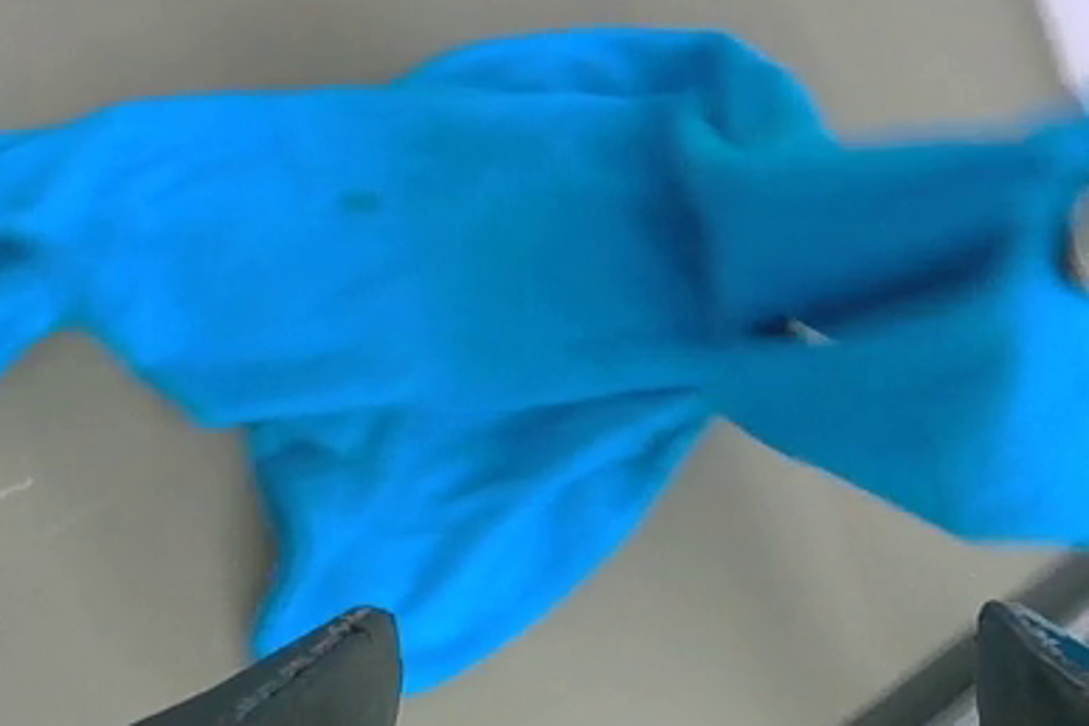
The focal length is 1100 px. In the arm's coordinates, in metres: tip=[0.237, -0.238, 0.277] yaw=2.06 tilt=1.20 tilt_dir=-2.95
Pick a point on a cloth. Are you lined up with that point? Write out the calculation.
Cloth: pixel (471, 291)
Going straight down, the gripper lands at: (209, 697)
Gap right in the picture ≈ 0.070 m
Gap up in the picture ≈ 0.148 m
Picture right, in the arm's axes = (cos(yaw), sin(yaw)) = (cos(2.06), sin(2.06)) = (-0.470, 0.883)
Picture up, in the arm's axes = (-sin(yaw), cos(yaw)) = (-0.883, -0.470)
Move = gap right · picture right + gap up · picture up = 0.070 · (-0.470, 0.883) + 0.148 · (-0.883, -0.470) = (-0.164, -0.008) m
Goal = tip + move = (0.237, -0.238) + (-0.164, -0.008) = (0.073, -0.246) m
Length of the move = √((-0.164)² + (-0.008)²) = 0.164 m
Lined up (within 0.02 m)? 0.164 ≥ 0.02, so no
